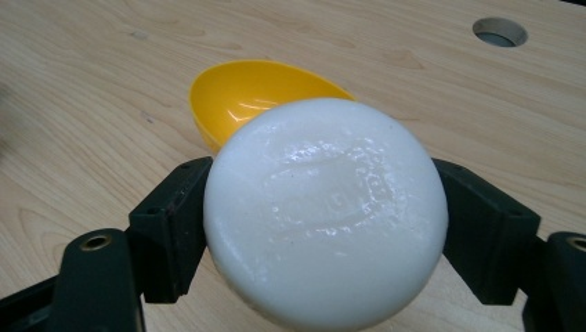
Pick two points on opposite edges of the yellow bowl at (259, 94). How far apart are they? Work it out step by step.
Actual size ≈ 7.8 cm
Edges: (193, 117), (310, 72)
Size in pixels = √((310 - 193)² + (117 - 72)²) = 125 px
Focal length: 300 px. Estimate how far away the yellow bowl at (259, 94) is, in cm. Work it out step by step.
Distance = focal length × actual size / size in pixels = 300 × 7.8 / 125 = 18.7 cm
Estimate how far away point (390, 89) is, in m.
0.258
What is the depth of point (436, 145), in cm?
22.4
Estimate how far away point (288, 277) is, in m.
0.067
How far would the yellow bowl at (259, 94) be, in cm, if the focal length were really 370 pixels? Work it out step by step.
Distance = focal length × actual size / size in pixels = 370 × 7.8 / 125 = 23.1 cm
